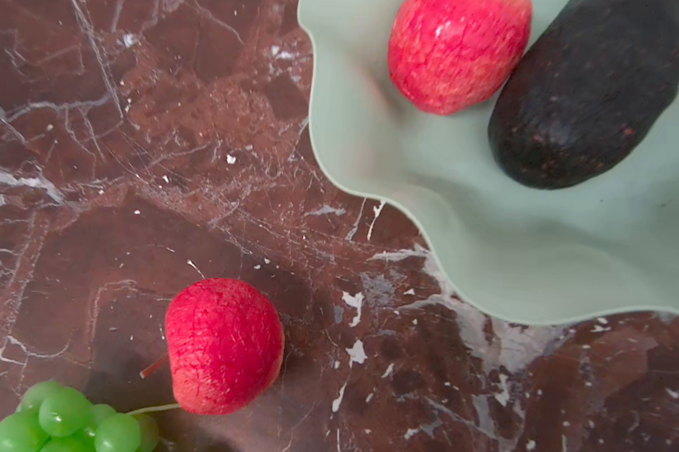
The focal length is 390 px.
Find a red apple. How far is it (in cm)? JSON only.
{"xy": [466, 16], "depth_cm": 15.8}
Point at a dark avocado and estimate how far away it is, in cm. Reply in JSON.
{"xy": [592, 87], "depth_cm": 14.3}
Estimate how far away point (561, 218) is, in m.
0.18
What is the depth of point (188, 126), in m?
0.24
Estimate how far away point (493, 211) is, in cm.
18.7
